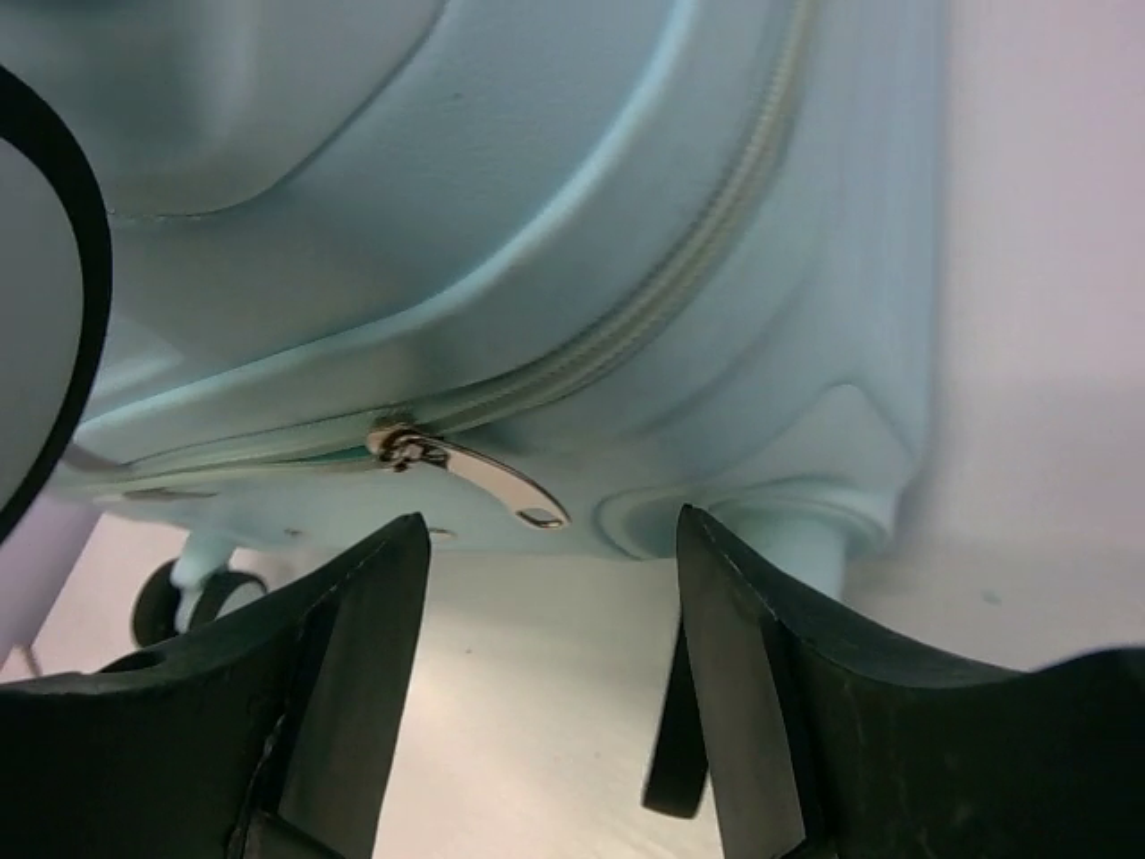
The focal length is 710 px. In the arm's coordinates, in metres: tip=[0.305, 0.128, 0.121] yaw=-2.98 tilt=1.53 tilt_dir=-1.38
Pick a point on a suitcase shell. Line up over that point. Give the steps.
Suitcase shell: pixel (523, 165)
Spot straight below the gripper: (548, 524)
Offset right in the picture ≈ 0.050 m (measured parallel to the ground, though from here the point appears left of the landing spot)
Offset up in the picture ≈ 0.003 m
Picture right, in the arm's axes = (cos(yaw), sin(yaw)) = (cos(-2.98), sin(-2.98)) = (-0.987, -0.161)
Picture up, in the arm's axes = (-sin(yaw), cos(yaw)) = (0.161, -0.987)
Move = offset right · picture right + offset up · picture up = 0.050 · (-0.987, -0.161) + 0.003 · (0.161, -0.987) = (-0.049, -0.011) m
Goal = tip + move = (0.305, 0.128) + (-0.049, -0.011) = (0.256, 0.117) m
Length of the move = √((-0.049)² + (-0.011)²) = 0.050 m
Already lined up (within 0.02 m)? 0.050 ≥ 0.02, so no
